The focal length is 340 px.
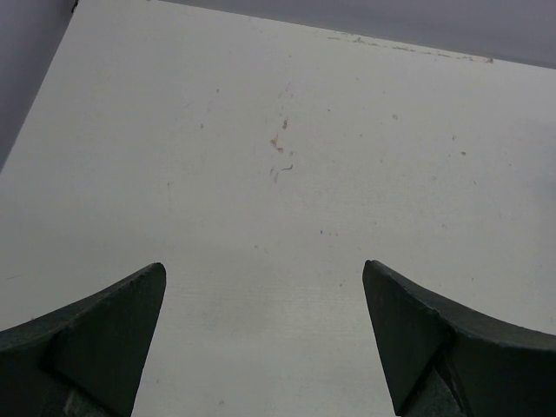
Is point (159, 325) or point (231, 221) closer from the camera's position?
point (159, 325)

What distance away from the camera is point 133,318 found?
115 mm

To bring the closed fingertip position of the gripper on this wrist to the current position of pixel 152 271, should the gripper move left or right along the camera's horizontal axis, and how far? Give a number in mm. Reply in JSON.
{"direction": "left", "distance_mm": 44}

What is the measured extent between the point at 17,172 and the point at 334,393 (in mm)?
407

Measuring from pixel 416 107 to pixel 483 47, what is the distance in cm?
21.3

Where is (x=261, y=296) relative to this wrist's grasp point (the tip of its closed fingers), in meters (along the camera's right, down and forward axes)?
(-0.015, 0.064, 0.203)

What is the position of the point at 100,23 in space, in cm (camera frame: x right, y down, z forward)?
(-26.0, -26.5, 47.4)

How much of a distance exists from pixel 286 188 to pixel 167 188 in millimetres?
138

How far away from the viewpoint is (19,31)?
421 mm

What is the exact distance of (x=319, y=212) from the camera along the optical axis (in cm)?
40.1

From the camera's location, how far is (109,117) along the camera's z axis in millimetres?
413

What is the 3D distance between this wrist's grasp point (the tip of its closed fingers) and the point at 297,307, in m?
0.219

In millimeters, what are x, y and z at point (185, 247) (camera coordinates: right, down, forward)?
(-105, 38, 361)

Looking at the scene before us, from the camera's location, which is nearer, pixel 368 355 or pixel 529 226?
pixel 368 355

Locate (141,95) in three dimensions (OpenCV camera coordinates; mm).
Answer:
(-184, -150, 433)

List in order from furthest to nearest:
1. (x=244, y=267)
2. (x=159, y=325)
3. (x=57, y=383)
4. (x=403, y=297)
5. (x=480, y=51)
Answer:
1. (x=480, y=51)
2. (x=244, y=267)
3. (x=159, y=325)
4. (x=403, y=297)
5. (x=57, y=383)

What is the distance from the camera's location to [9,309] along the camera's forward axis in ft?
1.028

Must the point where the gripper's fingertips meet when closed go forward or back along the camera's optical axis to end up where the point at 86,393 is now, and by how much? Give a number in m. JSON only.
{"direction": "back", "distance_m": 0.063}

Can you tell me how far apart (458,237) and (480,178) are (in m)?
0.104

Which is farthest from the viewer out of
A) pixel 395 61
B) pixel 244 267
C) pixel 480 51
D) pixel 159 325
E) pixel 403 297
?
pixel 480 51

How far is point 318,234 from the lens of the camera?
0.389 metres

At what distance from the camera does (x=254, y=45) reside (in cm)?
49.8

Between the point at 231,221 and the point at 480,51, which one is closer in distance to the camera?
the point at 231,221

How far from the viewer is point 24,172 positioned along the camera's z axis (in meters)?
0.369

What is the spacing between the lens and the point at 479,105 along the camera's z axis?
0.517 meters

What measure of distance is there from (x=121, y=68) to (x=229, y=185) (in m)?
0.227

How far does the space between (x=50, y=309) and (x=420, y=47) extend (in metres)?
0.622
